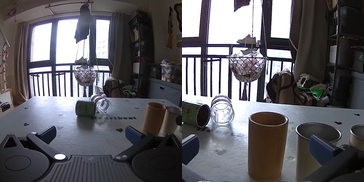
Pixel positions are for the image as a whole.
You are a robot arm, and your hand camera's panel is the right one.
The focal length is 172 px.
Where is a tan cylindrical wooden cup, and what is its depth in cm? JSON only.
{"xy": [267, 149], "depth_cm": 28.1}
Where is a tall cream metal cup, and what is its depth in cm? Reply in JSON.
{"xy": [303, 154], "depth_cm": 27.6}
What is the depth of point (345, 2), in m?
1.291
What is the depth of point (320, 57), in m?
1.948
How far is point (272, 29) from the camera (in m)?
2.172
